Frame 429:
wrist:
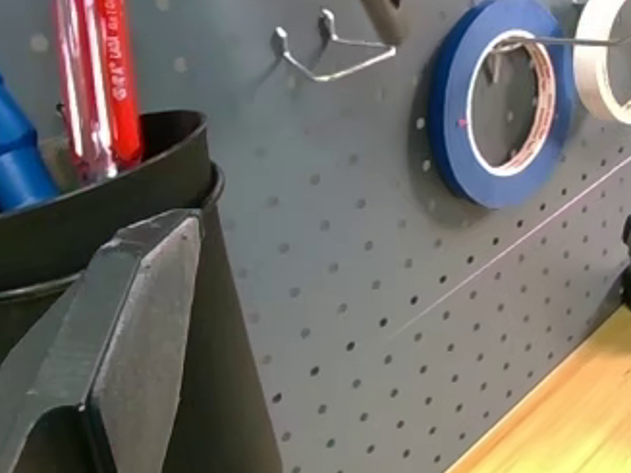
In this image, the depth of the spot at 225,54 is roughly 30.9 centimetres.
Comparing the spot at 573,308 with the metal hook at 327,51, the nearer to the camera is the metal hook at 327,51.
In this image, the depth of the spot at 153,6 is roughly 28.5 centimetres.
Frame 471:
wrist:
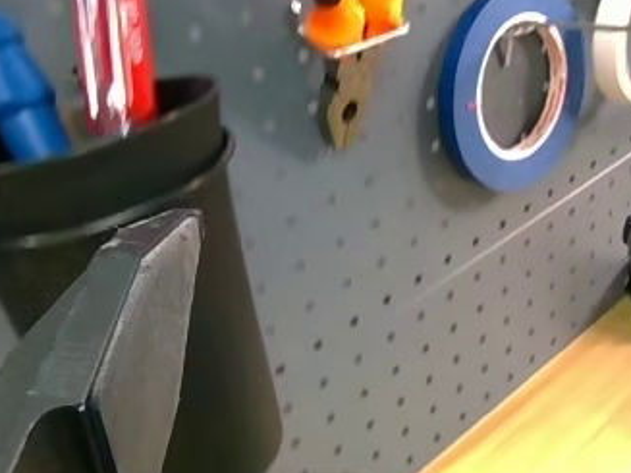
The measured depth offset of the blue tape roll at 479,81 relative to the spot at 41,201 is 20.9 centimetres.
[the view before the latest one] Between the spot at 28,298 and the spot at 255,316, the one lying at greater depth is the spot at 255,316.
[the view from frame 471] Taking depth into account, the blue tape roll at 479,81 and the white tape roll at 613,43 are 9.4 centimetres apart.
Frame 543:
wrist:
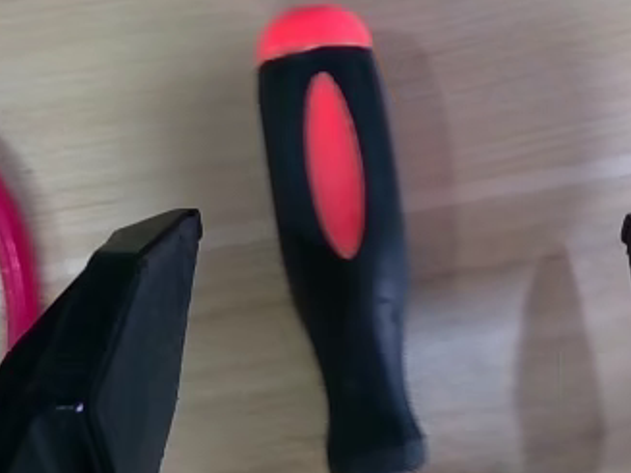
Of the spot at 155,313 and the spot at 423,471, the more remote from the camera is the spot at 423,471.
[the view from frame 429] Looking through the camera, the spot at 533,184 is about 44.5 centimetres away.
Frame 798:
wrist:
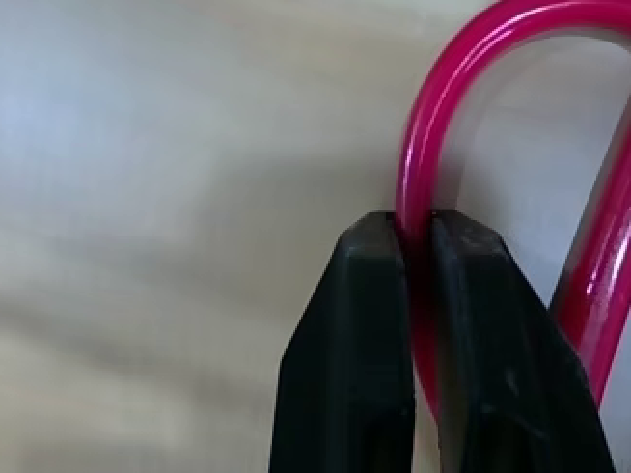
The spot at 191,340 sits 12.8 centimetres from the camera.
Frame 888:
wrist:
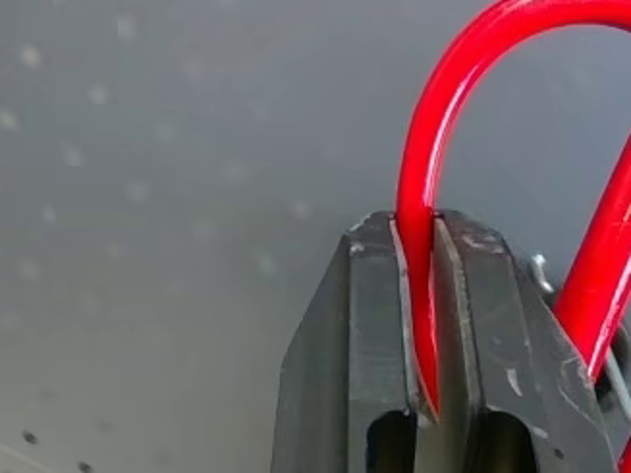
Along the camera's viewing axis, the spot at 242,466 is 29.3 centimetres out.
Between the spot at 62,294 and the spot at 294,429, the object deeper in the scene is the spot at 62,294.
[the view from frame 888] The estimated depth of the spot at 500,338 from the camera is 8.8 centimetres.
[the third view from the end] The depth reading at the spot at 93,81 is 15.7 centimetres.
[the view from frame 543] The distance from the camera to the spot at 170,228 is 11.8 centimetres.
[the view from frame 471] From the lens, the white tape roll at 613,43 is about 42.3 centimetres away.
